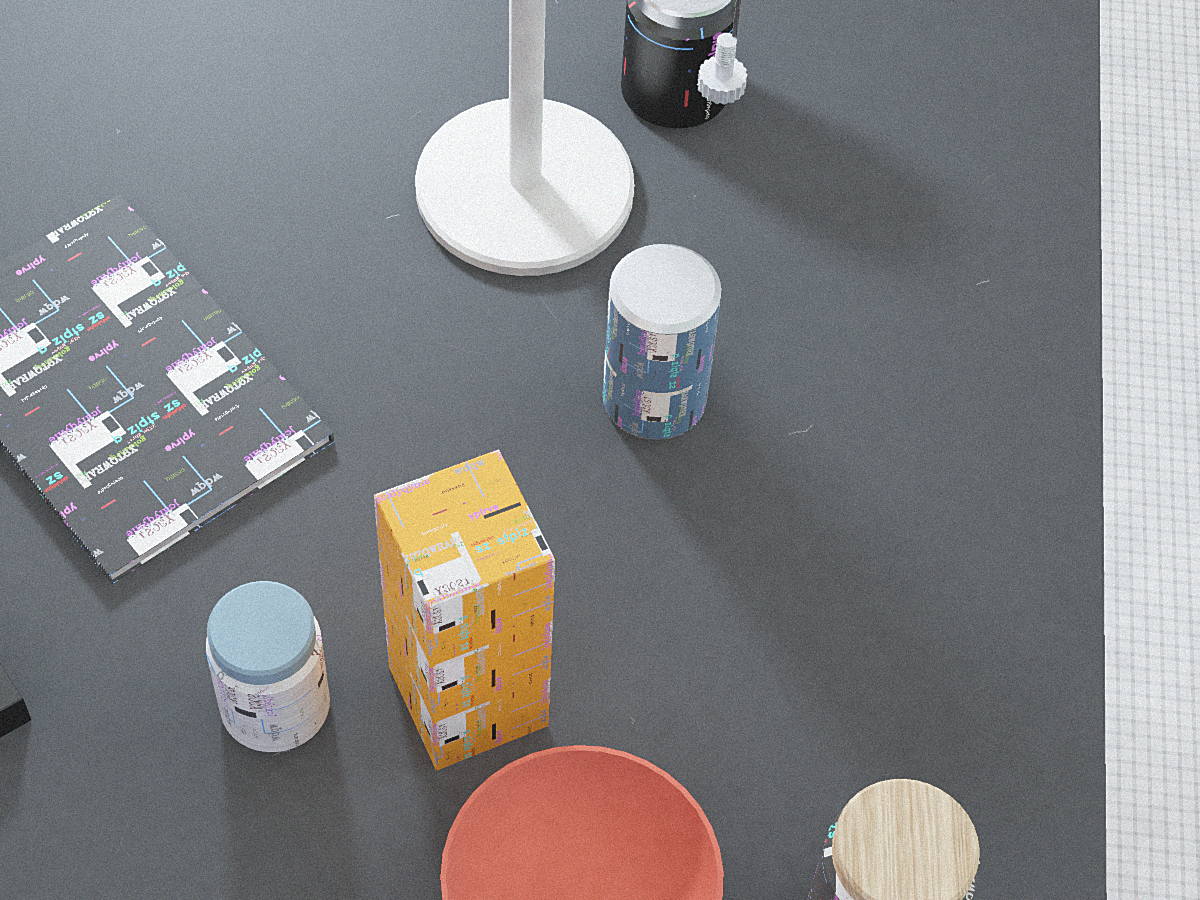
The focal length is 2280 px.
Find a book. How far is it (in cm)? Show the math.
Location: (135, 391)
Edge pixels: (21, 469), (221, 308)
Span in the image = sqrt((221 - 21)**2 + (469 - 308)**2) = 257 px
Physical span ~ 16.5 cm
Depth = focal length * physical span / span in the image = 2280 * 16.5 / 257 = 146.4 cm
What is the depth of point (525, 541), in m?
1.16
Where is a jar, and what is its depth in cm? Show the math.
Location: (267, 666)
Edge pixels: (211, 674), (323, 658)
Span in the image = sqrt((323 - 211)**2 + (674 - 658)**2) = 113 px
Physical span ~ 6.1 cm
Depth = focal length * physical span / span in the image = 2280 * 6.1 / 113 = 123.1 cm
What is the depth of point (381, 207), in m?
1.52
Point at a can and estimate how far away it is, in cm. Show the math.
Location: (660, 340)
Edge pixels: (606, 338), (713, 345)
Span in the image = sqrt((713 - 606)**2 + (345 - 338)**2) = 107 px
Physical span ~ 6.5 cm
Depth = focal length * physical span / span in the image = 2280 * 6.5 / 107 = 138.5 cm
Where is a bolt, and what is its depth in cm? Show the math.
Location: (723, 73)
Edge pixels: (722, 34), (722, 103)
Span in the image = 103 - 34 = 69 px
Physical span ~ 4.3 cm
Depth = focal length * physical span / span in the image = 2280 * 4.3 / 69 = 142.1 cm
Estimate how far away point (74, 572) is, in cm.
136.3
